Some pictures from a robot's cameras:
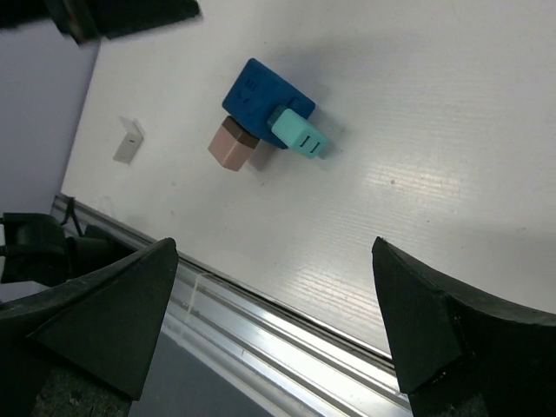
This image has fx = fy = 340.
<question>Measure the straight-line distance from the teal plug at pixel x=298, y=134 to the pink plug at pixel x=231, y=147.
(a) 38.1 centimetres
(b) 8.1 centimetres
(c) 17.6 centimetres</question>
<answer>b</answer>
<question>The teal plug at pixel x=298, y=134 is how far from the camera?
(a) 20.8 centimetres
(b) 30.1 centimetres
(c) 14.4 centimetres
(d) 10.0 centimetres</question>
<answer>b</answer>
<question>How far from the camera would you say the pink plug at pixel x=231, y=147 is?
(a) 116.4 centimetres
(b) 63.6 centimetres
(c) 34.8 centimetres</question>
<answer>c</answer>
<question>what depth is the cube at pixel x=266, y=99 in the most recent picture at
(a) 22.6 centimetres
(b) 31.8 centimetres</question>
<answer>b</answer>
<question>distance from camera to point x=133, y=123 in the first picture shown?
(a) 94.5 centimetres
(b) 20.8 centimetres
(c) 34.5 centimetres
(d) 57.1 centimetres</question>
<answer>d</answer>
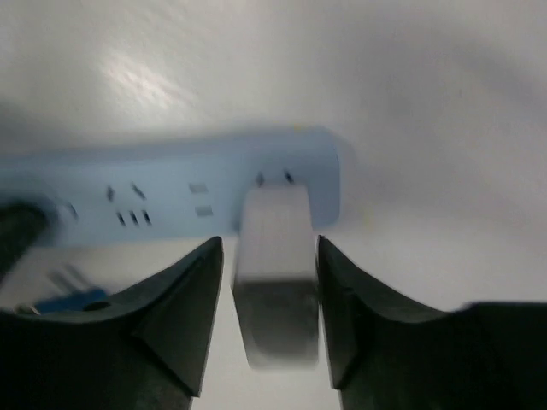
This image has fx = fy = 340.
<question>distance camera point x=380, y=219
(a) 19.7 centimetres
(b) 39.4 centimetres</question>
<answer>a</answer>
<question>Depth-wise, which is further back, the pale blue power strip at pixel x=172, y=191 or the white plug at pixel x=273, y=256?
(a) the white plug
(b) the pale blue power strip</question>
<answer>b</answer>
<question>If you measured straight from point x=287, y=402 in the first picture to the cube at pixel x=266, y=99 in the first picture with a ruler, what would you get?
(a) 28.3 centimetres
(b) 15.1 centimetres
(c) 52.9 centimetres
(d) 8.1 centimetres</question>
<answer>a</answer>
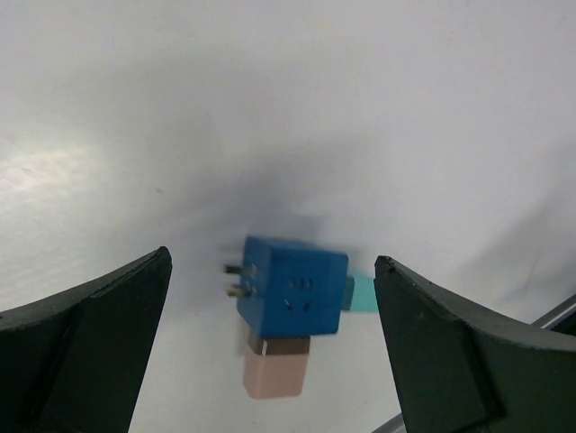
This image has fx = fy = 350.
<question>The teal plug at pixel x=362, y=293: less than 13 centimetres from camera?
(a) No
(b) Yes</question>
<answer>a</answer>
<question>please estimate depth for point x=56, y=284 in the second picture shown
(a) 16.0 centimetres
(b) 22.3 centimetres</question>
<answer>b</answer>
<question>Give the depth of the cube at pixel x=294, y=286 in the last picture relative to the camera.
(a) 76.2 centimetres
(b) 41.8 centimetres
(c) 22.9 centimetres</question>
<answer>c</answer>
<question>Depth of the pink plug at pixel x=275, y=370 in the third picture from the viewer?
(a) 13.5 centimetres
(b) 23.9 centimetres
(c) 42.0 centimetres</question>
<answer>b</answer>
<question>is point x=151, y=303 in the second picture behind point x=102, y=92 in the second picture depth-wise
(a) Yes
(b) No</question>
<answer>b</answer>
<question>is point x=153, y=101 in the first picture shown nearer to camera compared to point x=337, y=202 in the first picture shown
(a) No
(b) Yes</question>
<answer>a</answer>
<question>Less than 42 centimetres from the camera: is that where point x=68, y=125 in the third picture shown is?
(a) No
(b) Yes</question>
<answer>b</answer>
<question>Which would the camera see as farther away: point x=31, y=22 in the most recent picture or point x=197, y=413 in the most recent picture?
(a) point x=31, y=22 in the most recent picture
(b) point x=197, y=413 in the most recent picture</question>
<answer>b</answer>
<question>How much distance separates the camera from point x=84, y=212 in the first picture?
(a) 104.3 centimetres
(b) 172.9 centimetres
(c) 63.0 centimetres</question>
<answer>c</answer>
